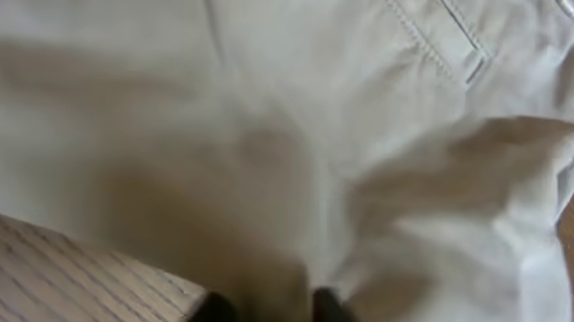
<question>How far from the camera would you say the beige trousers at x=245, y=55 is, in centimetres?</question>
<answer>Looks like 17.8 cm.</answer>
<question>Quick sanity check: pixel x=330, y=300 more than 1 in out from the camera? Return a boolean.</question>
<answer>True</answer>
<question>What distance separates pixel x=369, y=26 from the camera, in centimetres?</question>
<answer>Roughly 18.9 cm.</answer>
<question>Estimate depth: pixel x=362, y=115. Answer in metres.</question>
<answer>About 0.196 m.</answer>
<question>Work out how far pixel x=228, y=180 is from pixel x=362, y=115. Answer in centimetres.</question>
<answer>~6.3 cm</answer>
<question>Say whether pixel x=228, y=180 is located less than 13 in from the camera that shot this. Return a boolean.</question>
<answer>True</answer>
